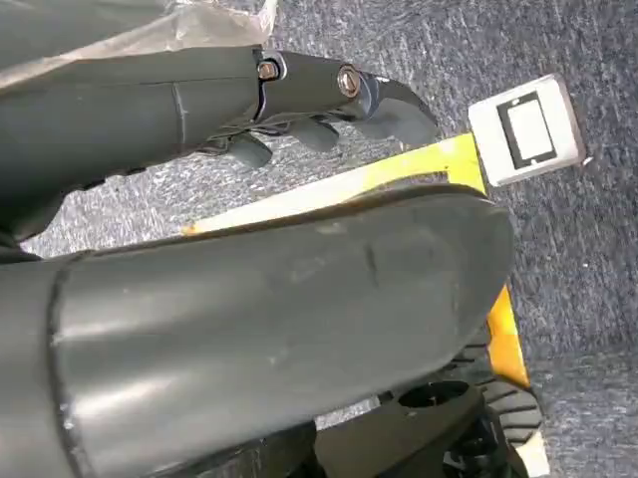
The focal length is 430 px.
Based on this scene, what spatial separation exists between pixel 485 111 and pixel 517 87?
43 millimetres

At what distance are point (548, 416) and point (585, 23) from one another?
1.530 feet

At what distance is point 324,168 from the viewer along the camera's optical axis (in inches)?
23.08

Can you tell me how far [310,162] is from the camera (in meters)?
0.59

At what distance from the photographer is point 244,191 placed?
2.059 feet

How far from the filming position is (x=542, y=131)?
499 mm

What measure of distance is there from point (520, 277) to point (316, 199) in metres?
0.27

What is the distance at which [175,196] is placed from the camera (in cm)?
66.1

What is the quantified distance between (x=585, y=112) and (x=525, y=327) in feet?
0.85

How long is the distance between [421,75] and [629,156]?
0.25 m

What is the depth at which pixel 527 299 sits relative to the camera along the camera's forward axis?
533 mm

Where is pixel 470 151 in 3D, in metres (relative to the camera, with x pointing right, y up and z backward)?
(0.180, 0.105, -0.524)

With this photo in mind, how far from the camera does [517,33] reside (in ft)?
1.62

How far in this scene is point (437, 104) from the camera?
1.752ft

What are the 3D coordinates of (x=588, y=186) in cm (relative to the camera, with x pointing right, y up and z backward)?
(30.4, 5.9, -49.4)

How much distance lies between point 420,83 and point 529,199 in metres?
0.19

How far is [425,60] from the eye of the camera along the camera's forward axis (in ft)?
1.73

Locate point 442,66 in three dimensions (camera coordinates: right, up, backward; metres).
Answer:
(0.147, 0.208, -0.524)
